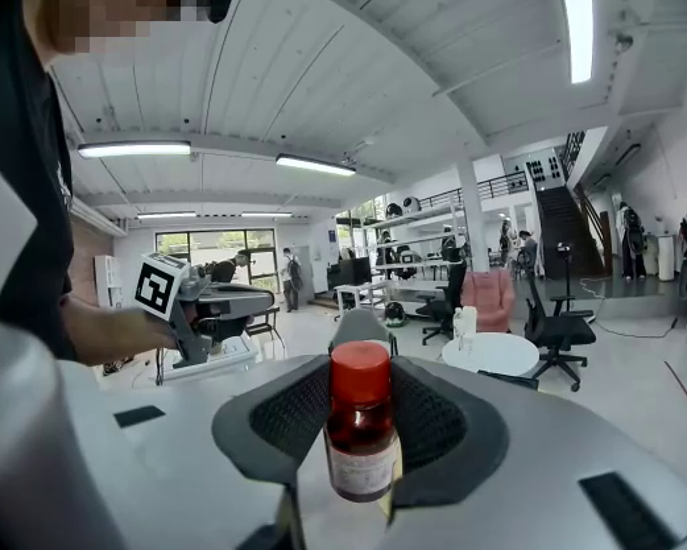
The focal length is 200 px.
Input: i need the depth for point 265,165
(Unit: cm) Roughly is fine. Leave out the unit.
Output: 292
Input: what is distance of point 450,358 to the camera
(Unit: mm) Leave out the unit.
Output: 893
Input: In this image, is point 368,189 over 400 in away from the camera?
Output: No
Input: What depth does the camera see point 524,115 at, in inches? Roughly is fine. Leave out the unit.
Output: 61
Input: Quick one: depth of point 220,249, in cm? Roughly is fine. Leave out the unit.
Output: 533
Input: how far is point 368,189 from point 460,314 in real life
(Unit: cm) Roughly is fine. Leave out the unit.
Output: 411
